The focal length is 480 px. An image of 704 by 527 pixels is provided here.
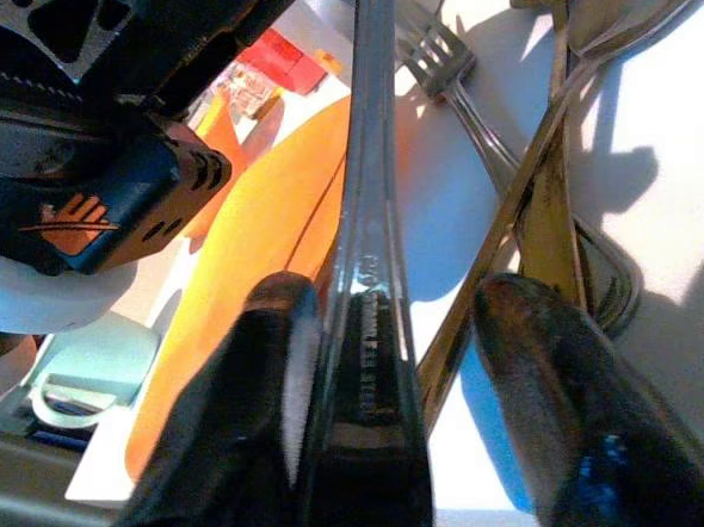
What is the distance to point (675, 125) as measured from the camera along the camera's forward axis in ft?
0.32

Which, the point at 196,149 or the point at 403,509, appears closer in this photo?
the point at 403,509

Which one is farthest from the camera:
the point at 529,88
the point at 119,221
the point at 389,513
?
the point at 529,88

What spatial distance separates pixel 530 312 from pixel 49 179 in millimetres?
83

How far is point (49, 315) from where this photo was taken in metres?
0.09

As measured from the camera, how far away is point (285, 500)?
0.200 feet

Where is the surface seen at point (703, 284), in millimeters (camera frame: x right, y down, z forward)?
(60, 4, 80)

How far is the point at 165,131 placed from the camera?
0.295 ft

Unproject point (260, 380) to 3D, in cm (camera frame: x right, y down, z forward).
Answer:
(-1.2, 1.6, 6.4)

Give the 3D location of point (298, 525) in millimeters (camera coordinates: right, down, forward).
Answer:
(-7, 33, 62)

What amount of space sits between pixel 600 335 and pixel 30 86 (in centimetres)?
9.7

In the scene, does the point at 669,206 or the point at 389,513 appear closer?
the point at 389,513

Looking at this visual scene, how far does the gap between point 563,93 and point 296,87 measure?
0.948ft

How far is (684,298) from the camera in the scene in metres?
0.08

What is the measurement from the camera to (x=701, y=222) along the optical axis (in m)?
0.09

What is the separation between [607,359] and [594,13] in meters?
0.10

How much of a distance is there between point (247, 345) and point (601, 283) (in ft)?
0.23

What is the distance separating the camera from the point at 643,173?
98mm

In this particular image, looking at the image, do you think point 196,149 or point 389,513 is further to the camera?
point 196,149

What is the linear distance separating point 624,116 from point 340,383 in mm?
89

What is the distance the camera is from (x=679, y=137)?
0.10 metres

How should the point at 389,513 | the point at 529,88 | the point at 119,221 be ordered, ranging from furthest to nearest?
the point at 529,88
the point at 119,221
the point at 389,513

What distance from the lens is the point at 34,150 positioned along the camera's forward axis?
0.234ft
